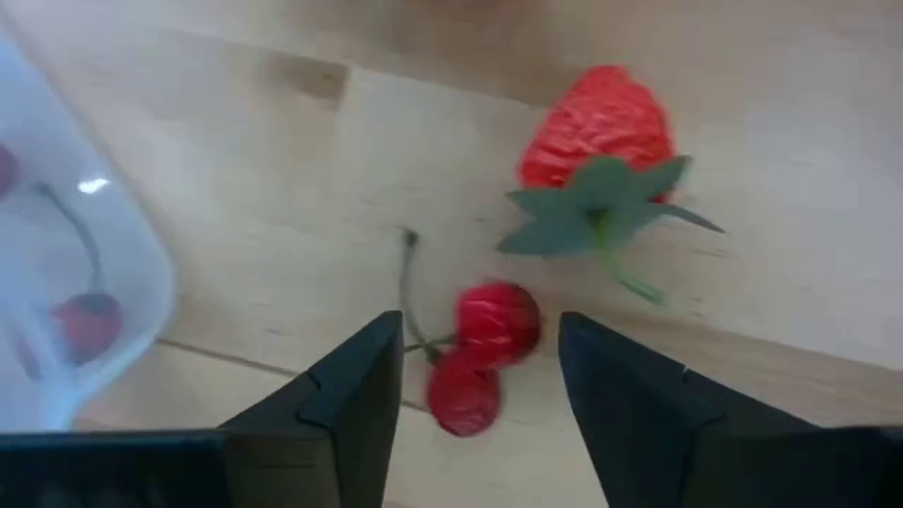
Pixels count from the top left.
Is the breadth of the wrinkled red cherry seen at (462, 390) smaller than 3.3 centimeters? yes
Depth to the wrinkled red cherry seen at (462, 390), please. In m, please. approx. 0.116 meters
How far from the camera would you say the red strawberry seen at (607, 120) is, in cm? approx. 8.3 centimeters
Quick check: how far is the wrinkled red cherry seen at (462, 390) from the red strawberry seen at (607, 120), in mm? approx. 72 millimeters
